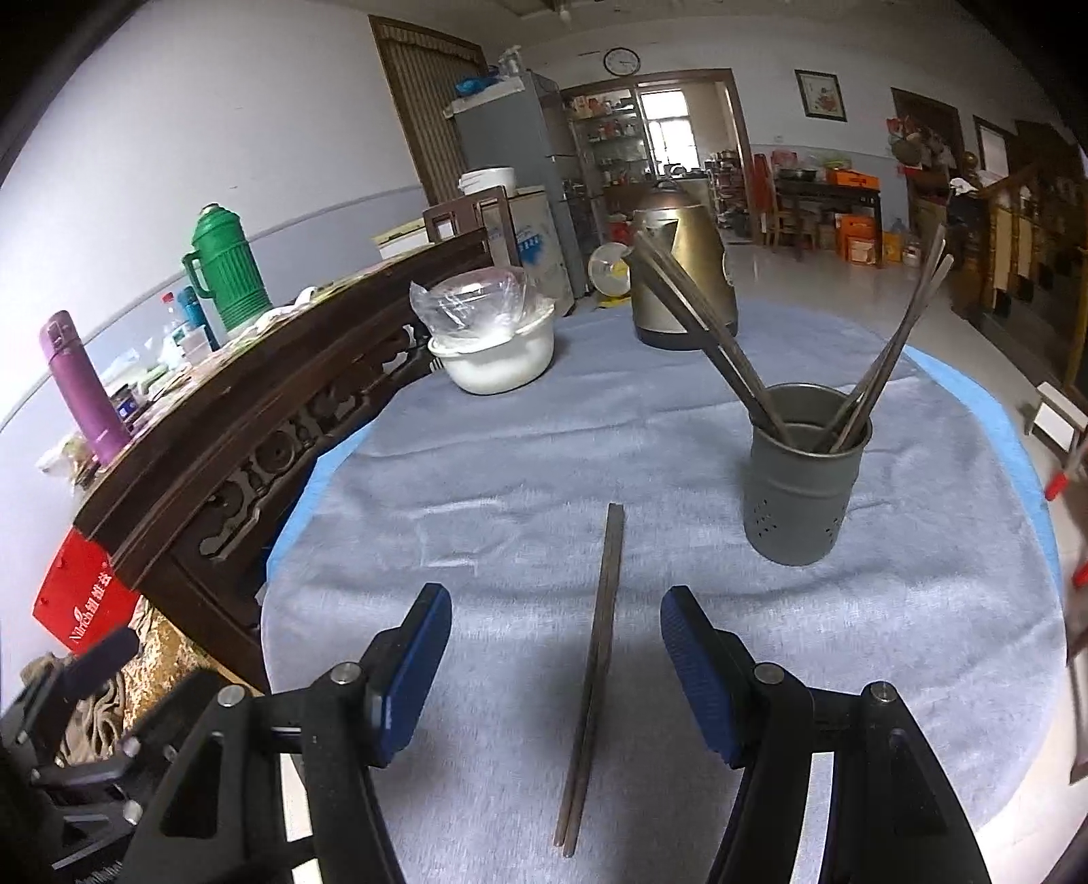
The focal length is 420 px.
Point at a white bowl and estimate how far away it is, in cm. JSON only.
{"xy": [496, 369], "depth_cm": 52.1}
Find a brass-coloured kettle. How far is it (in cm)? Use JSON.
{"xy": [670, 210], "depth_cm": 43.5}
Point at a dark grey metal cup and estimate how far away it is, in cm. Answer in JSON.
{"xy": [795, 492], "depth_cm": 21.4}
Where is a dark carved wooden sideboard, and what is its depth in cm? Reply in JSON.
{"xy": [202, 455], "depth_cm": 37.0}
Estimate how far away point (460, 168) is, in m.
2.268
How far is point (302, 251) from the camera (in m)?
1.367
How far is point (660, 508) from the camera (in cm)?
32.6
